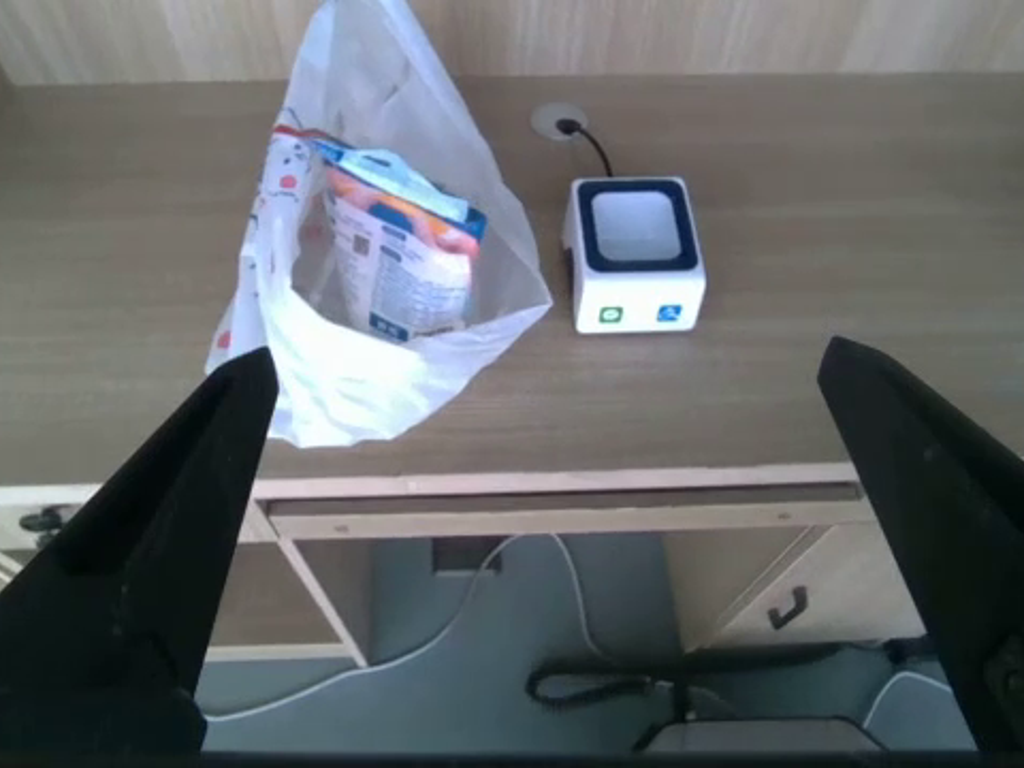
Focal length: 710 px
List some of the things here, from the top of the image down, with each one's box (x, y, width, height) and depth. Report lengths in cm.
- white plastic bag: [207, 0, 343, 448], 58.9 cm
- white barcode scanner box: [563, 177, 143, 156], 53.6 cm

